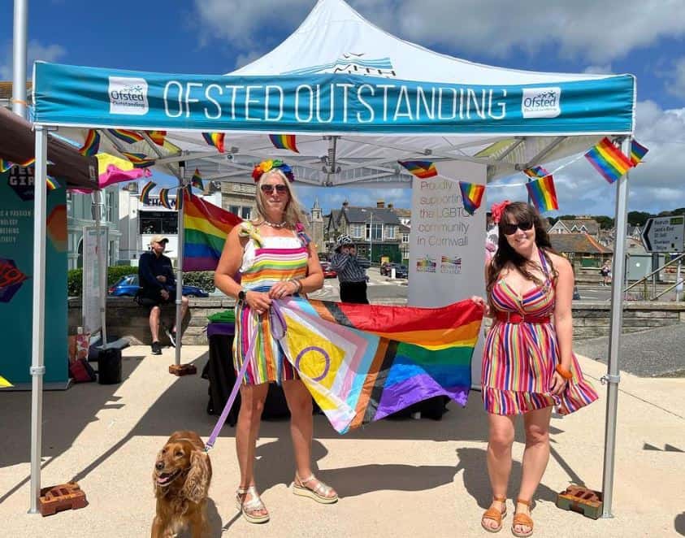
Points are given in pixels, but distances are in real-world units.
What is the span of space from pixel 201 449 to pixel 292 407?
2.16 ft

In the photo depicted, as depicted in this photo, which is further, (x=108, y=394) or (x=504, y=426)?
(x=108, y=394)

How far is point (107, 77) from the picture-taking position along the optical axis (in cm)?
311

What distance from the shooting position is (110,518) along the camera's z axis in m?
3.03

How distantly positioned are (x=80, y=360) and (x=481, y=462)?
4.46 metres

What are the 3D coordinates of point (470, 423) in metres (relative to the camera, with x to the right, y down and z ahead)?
(1.13, 1.37, 4.89)

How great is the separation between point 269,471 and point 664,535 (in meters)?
2.36

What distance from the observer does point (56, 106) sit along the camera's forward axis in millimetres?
3088

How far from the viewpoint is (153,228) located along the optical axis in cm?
4553

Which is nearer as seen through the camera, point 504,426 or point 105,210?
point 504,426

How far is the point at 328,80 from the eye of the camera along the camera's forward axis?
3.19 metres

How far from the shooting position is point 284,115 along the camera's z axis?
3.19 meters

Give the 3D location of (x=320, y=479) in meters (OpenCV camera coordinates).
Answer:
(-0.14, 1.38, 3.61)

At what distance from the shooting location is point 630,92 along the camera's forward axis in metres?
3.18

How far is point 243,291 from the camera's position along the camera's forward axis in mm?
2982

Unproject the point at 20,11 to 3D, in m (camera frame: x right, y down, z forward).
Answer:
(-4.72, -3.77, 8.09)

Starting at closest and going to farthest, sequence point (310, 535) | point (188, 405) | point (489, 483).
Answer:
point (310, 535) → point (489, 483) → point (188, 405)

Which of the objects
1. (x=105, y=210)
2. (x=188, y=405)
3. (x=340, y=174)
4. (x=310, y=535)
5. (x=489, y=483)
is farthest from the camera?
(x=105, y=210)

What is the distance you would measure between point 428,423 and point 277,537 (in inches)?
90.7

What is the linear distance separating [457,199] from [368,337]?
269cm

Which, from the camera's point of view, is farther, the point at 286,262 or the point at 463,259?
the point at 463,259

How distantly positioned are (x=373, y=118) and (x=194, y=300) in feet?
19.8

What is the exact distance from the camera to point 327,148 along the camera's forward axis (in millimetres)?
6305
